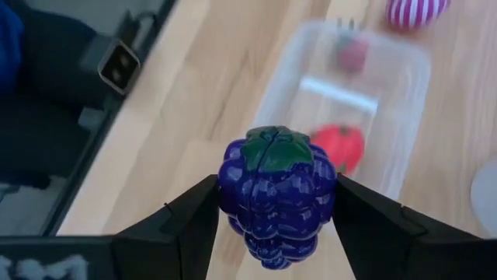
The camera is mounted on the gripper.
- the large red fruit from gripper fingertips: 4.5 in
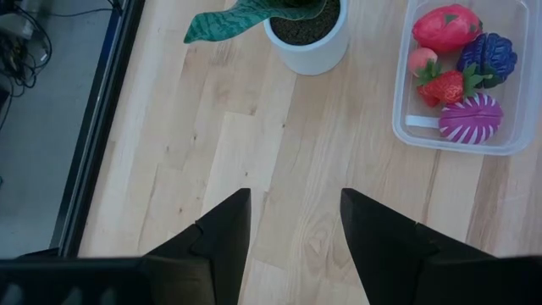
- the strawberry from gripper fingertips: 9.9 in
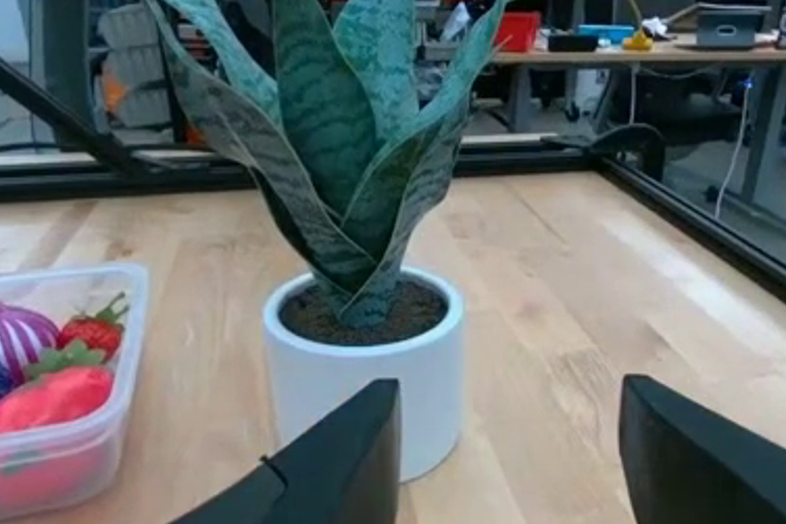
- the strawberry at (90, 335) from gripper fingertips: 12.7 in
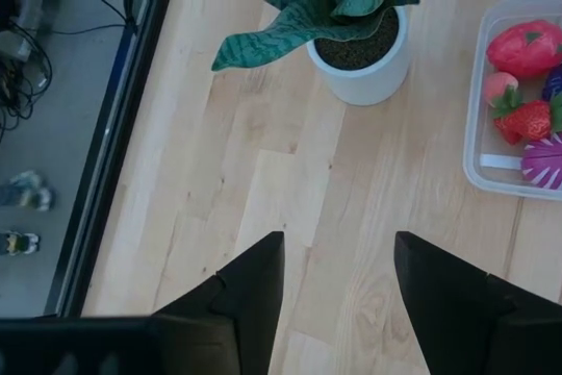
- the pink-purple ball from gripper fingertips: 10.3 in
